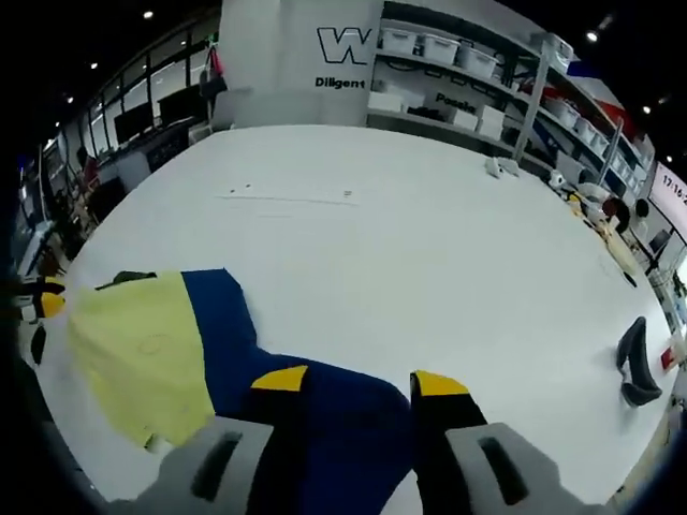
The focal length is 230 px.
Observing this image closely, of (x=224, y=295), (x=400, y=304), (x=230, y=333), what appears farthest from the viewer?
(x=400, y=304)

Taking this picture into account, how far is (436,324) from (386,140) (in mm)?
676

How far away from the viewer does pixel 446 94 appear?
175.7 centimetres

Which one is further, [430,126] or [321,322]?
[430,126]

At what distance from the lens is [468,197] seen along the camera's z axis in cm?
44.2

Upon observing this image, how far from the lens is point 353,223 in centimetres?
33.2

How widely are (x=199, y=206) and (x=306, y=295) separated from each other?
0.997 feet

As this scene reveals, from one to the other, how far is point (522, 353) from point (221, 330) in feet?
1.065

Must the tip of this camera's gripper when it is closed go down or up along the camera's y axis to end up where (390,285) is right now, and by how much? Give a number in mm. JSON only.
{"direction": "up", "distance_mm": 35}

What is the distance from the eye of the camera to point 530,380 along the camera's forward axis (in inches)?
6.97

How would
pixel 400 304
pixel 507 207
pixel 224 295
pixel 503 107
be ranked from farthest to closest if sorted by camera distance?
1. pixel 503 107
2. pixel 507 207
3. pixel 400 304
4. pixel 224 295

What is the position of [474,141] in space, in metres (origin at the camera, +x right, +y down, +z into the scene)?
(1.323, -1.413, 1.964)

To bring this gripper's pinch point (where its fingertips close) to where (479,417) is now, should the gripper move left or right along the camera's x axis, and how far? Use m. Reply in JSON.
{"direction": "right", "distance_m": 0.035}

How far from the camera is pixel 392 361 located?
0.198 m

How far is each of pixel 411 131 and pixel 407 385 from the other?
241.2cm

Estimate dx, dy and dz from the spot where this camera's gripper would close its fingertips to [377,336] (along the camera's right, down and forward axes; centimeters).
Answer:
(1.0, 1.1, 8.7)

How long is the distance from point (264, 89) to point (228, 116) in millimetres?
464

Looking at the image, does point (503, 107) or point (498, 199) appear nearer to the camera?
point (498, 199)

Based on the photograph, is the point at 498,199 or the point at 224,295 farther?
the point at 498,199

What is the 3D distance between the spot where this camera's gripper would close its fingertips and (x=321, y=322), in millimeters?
103

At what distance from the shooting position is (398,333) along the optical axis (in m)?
0.219

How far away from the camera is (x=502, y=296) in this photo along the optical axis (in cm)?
25.9

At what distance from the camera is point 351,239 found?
308 mm

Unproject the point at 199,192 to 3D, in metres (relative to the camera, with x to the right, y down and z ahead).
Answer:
(-0.334, -0.163, 0.381)

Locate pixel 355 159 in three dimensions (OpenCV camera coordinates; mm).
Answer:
(2, -271, 515)

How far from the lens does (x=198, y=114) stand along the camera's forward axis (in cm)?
155.7

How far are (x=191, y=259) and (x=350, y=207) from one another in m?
0.259
